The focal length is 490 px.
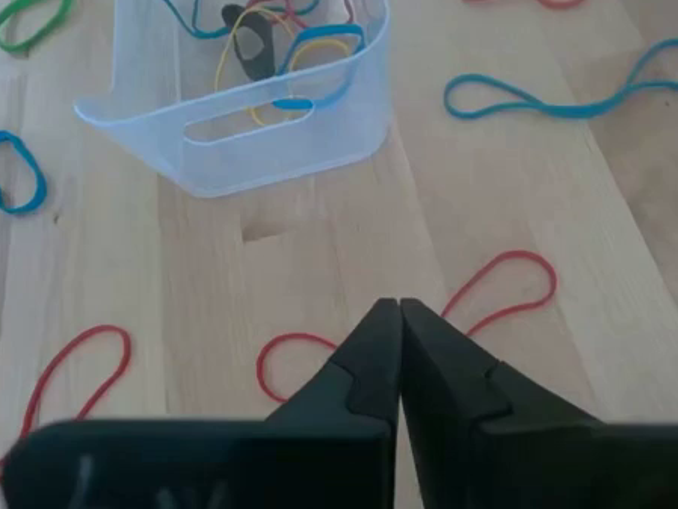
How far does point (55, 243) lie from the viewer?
28.2 cm

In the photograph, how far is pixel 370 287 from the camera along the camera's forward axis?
0.237m

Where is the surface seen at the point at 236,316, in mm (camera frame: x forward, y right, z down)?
(244, -51, 30)

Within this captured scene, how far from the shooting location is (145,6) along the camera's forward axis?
31.0 cm

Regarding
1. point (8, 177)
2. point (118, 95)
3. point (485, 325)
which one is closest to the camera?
point (485, 325)

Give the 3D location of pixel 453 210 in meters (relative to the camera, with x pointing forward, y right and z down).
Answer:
(0.244, 0.057, -0.022)

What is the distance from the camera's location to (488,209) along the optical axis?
0.791 ft

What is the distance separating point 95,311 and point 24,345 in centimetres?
4.2

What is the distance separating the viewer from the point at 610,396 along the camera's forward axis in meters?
0.200

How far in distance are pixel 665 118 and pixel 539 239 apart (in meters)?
0.093

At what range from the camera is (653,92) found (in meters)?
0.248

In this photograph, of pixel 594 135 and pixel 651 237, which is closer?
pixel 651 237

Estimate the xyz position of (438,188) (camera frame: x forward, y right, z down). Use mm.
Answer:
(250, 51, -34)

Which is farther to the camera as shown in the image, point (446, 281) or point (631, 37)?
point (631, 37)

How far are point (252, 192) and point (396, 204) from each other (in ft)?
0.259

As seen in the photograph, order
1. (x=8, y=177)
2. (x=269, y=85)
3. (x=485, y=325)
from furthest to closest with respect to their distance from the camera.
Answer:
1. (x=8, y=177)
2. (x=485, y=325)
3. (x=269, y=85)

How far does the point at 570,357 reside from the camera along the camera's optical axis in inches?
8.20

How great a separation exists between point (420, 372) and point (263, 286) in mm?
172

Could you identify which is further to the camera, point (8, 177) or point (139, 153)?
point (8, 177)

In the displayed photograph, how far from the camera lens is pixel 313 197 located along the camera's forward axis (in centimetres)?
26.2

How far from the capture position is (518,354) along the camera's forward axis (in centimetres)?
21.3

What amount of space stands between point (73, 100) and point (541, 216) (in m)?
0.298

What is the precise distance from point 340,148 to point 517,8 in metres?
0.143
